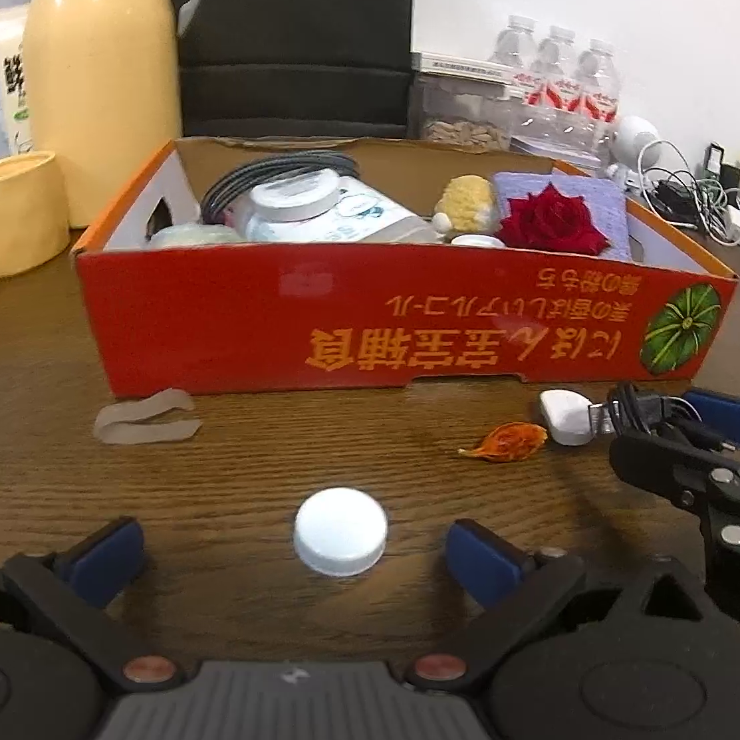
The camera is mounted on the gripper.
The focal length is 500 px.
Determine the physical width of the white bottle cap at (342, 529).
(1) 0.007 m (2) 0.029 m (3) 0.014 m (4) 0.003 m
(2)
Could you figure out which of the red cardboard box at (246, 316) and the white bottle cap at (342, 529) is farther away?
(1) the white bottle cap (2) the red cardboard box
(2)
